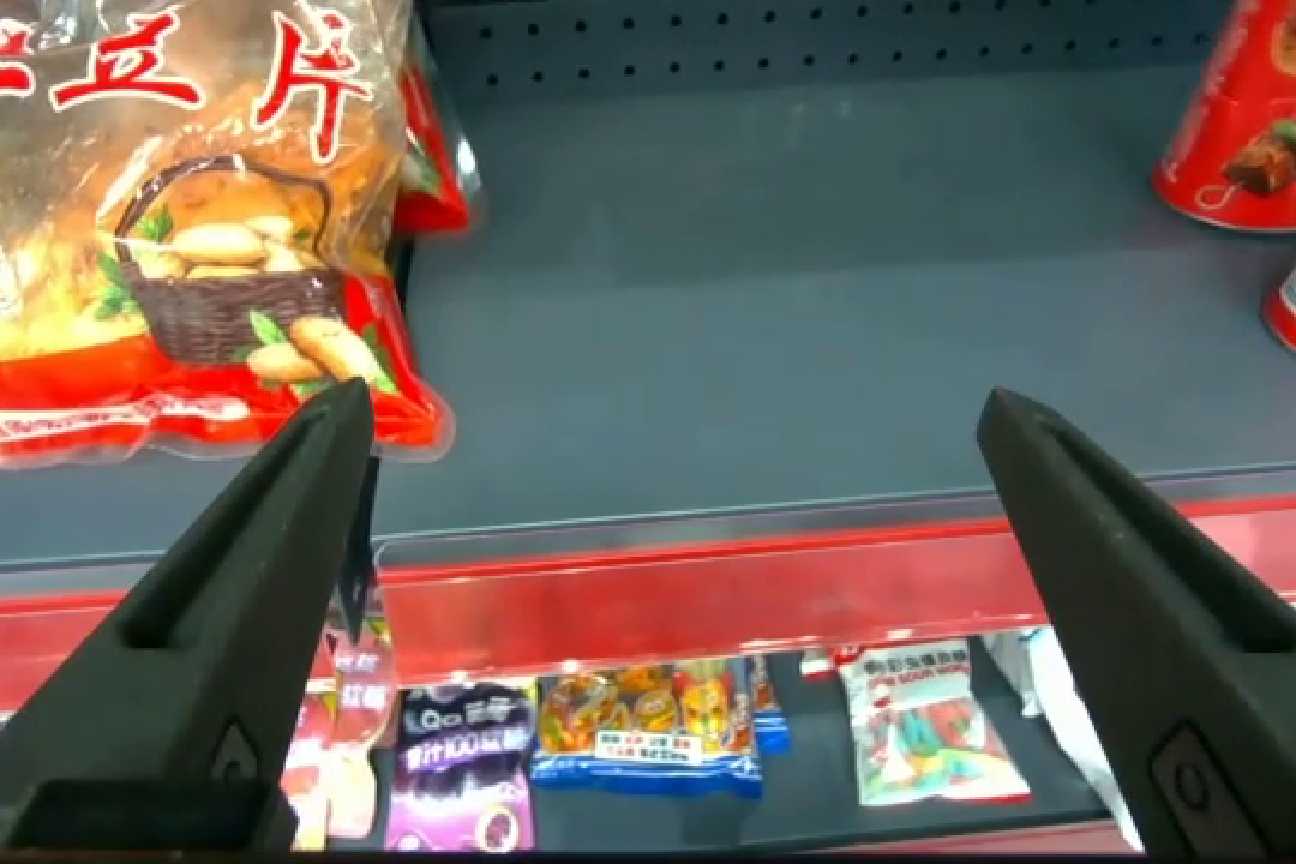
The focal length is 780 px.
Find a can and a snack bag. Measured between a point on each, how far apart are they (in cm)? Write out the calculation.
Can: pixel (1287, 121), depth: about 30.1 cm
Snack bag: pixel (642, 723), depth: about 53.6 cm
Offset in the image plane: about 40.5 cm
Depth offset = 53.6 - 30.1 = 23.5 cm
Distance = sqrt(offset in the image plane^2 + depth offset^2) = sqrt(40.5^2 + 23.5^2) = 46.8 cm
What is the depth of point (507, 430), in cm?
25.8
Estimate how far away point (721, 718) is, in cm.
53.3
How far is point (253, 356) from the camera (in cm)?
23.9
